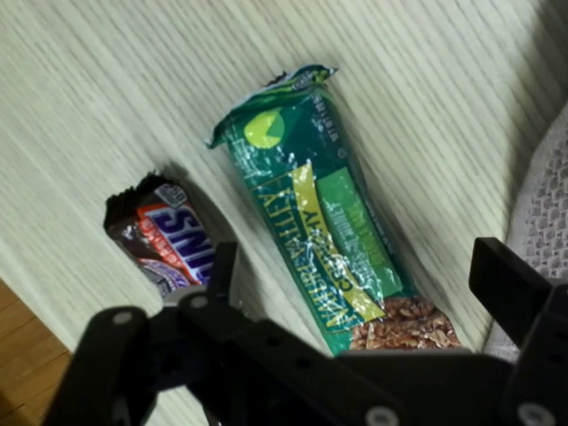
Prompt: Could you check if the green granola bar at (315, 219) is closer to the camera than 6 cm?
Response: No.

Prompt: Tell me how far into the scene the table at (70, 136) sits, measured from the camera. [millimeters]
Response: 176

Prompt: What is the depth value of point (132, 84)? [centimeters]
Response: 17

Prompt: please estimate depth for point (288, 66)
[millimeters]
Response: 164

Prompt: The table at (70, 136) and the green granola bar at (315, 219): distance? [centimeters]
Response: 11

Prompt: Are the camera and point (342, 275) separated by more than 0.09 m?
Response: Yes.

